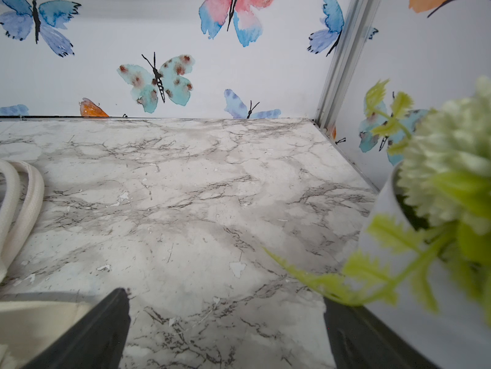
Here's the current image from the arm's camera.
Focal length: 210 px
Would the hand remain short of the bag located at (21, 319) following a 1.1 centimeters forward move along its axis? yes
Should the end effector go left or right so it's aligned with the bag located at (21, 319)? left
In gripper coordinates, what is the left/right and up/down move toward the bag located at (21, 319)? 14.5 centimeters to the left / 5.9 centimeters down
